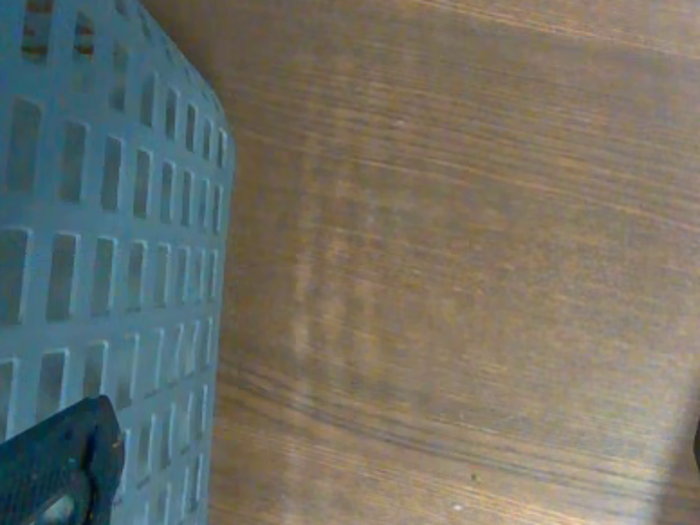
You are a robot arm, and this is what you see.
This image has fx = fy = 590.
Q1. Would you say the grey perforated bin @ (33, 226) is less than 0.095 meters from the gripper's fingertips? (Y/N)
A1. N

